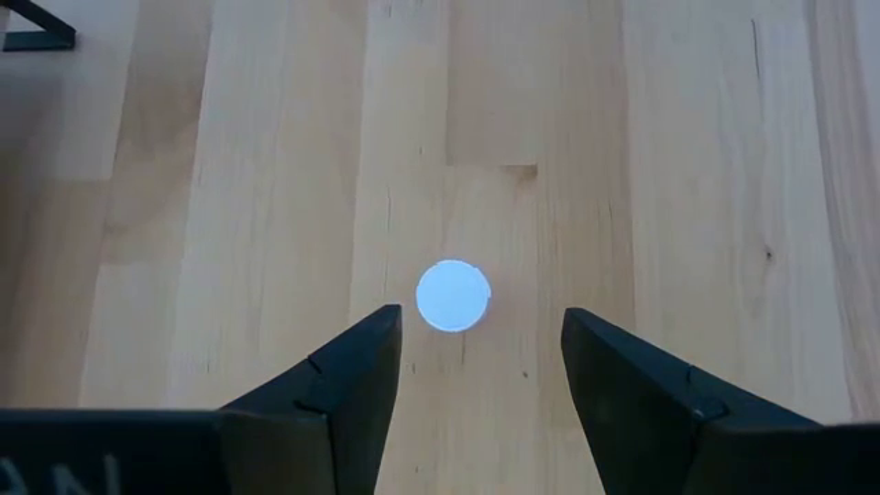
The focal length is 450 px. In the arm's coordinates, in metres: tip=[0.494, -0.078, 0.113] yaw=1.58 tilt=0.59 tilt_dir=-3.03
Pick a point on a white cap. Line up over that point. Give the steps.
White cap: at (454, 290)
Going straight down, the gripper lands at: (481, 343)
Gap right in the image ≈ -0.010 m
Gap up in the image ≈ 0.017 m
Image right, in the arm's axes = (cos(yaw), sin(yaw)) = (cos(1.58), sin(1.58)) = (-0.009, 1.000)
Image up, in the arm's axes = (-sin(yaw), cos(yaw)) = (-1.000, -0.009)
Move = gap right × image right + gap up × image up = -0.010 × (-0.009, 1.000) + 0.017 × (-1.000, -0.009) = (-0.017, -0.010) m
New position = tip + move = (0.494, -0.078) + (-0.017, -0.010) = (0.477, -0.088) m
Length of the move = √((-0.017)² + (-0.010)²) = 0.01972 m
Already lined up (within 0.02 m)? 0.01972 < 0.02, so yes
